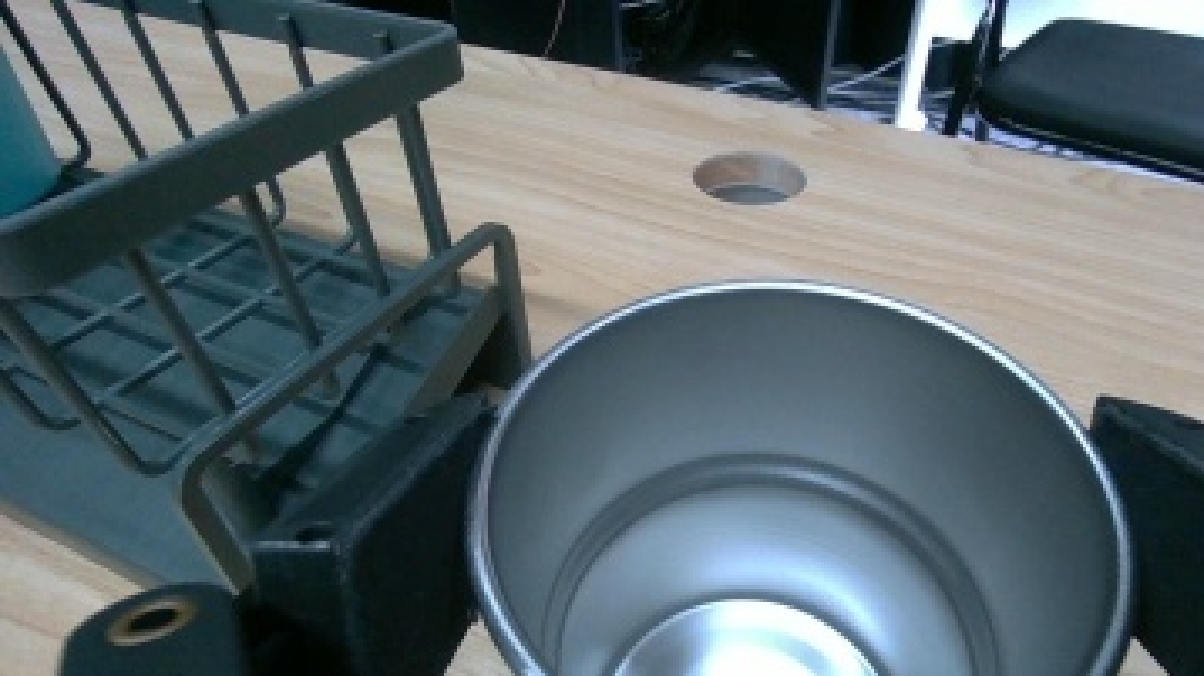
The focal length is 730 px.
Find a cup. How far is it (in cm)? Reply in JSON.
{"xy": [798, 533], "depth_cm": 13.4}
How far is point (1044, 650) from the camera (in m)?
0.09
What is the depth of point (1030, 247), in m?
0.28
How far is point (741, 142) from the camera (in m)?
0.35
